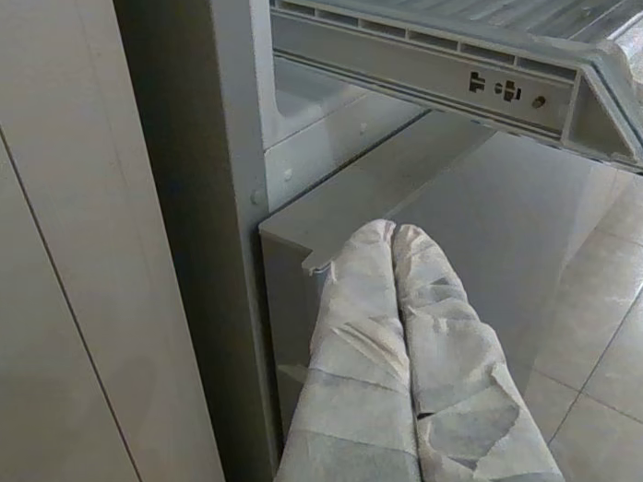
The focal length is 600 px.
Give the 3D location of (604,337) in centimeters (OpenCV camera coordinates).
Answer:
(65.3, 22.4, 137.0)

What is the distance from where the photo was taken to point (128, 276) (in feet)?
1.112

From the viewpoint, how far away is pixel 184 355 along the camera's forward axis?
0.412 metres

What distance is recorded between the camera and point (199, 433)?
1.539ft

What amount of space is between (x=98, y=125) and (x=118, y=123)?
1.2 centimetres

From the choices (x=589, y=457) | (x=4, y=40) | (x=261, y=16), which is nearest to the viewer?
(x=4, y=40)

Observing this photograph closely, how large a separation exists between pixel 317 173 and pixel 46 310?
0.210 meters

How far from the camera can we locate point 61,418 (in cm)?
33.2

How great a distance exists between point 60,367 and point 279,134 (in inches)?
7.44

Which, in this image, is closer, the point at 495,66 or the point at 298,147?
the point at 495,66

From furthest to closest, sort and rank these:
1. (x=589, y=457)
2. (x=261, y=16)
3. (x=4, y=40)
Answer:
(x=589, y=457) → (x=261, y=16) → (x=4, y=40)

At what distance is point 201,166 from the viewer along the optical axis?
14.86 inches

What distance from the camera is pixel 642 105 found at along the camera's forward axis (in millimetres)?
281

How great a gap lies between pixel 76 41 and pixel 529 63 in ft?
0.673

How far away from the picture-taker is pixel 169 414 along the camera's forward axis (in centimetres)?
42.0

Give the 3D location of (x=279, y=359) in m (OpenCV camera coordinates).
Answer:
(-0.036, 0.097, 0.489)

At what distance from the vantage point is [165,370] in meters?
0.398

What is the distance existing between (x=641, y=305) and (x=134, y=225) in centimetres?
143.7

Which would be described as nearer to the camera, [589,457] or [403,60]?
[403,60]

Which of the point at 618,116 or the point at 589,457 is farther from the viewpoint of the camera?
the point at 589,457

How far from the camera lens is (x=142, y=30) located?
0.338 metres

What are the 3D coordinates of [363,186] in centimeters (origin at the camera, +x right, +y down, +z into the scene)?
(3.0, -3.9, 44.3)

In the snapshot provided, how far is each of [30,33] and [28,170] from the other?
0.185 ft
